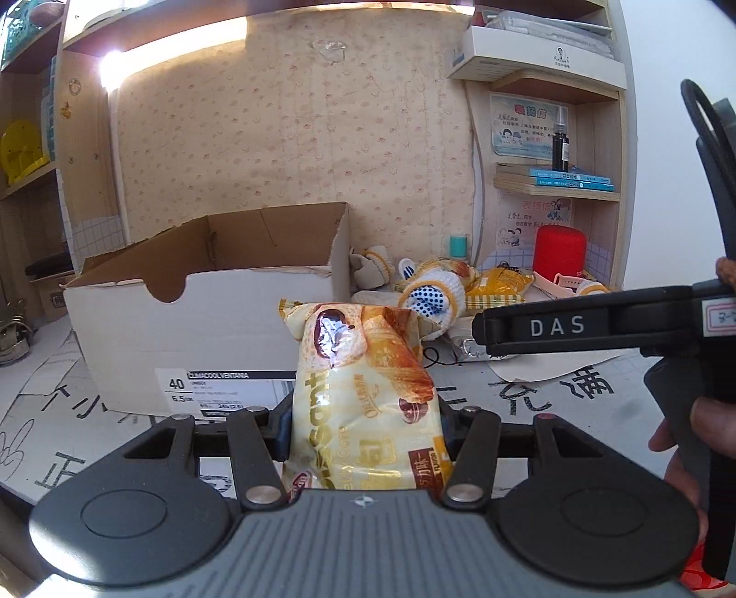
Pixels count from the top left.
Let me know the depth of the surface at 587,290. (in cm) approximately 32 centimetres
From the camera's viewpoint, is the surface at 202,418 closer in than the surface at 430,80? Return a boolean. true
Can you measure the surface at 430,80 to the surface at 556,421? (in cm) approximately 48 centimetres
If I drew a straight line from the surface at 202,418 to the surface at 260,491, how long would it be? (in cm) approximately 21 centimetres
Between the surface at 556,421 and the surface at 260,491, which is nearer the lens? the surface at 260,491
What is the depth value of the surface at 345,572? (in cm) approximately 4 centimetres
